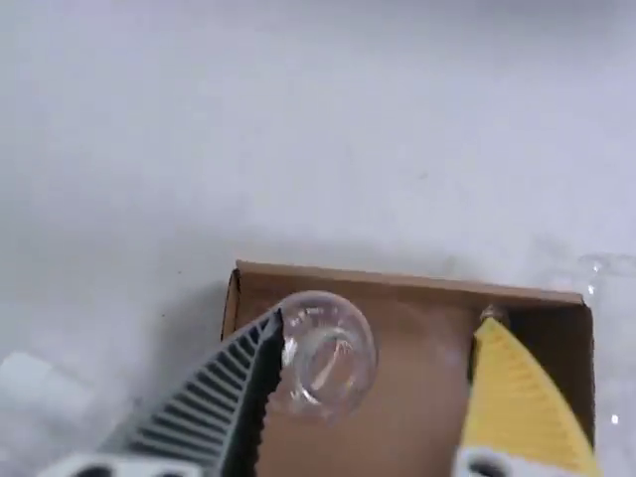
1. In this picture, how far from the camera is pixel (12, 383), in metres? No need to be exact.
0.20 metres
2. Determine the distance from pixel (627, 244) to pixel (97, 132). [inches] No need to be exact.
12 inches
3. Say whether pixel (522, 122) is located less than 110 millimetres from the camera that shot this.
no
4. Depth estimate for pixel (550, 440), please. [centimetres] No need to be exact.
9 centimetres
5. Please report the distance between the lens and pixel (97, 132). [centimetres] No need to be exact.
23 centimetres
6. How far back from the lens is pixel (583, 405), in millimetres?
189 millimetres
